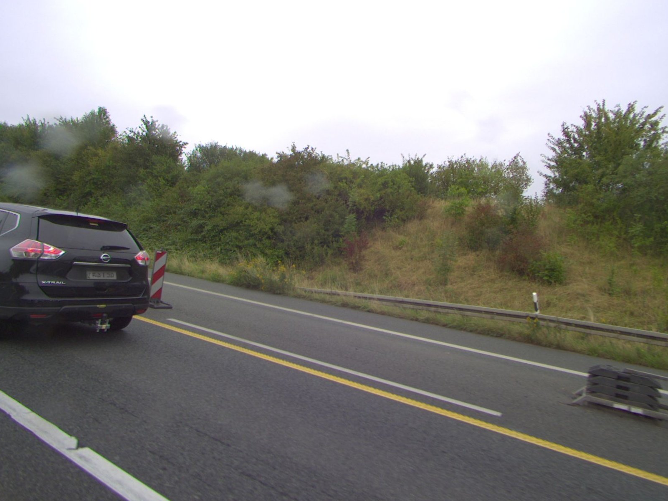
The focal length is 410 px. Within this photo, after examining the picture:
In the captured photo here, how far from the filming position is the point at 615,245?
15967 millimetres

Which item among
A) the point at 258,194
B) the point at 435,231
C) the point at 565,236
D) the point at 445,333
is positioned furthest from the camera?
the point at 258,194

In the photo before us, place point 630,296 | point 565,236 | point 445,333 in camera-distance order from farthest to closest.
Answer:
1. point 565,236
2. point 630,296
3. point 445,333

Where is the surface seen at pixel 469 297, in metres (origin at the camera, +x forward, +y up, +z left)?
(15.74, -1.76, -5.25)

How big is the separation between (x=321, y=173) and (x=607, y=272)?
49.3 ft

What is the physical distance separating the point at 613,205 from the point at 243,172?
21.7 m

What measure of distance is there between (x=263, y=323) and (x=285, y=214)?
527 inches

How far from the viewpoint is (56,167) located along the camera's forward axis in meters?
40.3

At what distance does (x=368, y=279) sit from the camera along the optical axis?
18747 millimetres

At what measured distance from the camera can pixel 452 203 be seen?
21.0m

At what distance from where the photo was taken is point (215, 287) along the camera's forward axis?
14820mm

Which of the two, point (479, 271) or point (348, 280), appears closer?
point (479, 271)

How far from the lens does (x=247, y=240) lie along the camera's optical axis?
74.7ft

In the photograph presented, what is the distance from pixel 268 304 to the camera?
465 inches

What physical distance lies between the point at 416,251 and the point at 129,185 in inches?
1021

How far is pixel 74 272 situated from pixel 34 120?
56245mm

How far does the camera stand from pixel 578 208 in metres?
19.0

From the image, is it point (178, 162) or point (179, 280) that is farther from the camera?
point (178, 162)

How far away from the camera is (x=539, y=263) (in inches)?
633

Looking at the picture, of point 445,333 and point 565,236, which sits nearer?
point 445,333

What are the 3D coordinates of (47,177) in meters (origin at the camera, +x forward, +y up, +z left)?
(40.34, 6.67, 27.25)

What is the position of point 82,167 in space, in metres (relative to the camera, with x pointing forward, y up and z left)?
(37.56, 7.08, 22.33)

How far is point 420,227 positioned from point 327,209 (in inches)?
198
